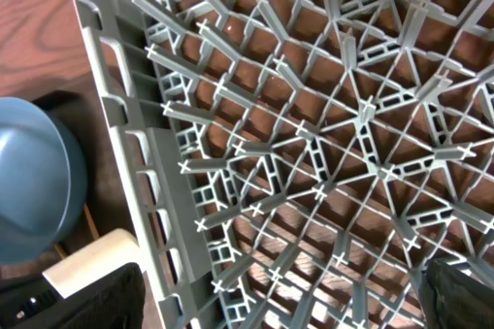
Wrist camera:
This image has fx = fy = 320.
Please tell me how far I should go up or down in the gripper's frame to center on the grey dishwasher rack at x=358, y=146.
down by 0.034 m
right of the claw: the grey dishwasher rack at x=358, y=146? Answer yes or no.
yes
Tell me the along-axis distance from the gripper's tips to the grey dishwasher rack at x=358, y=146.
0.223 m
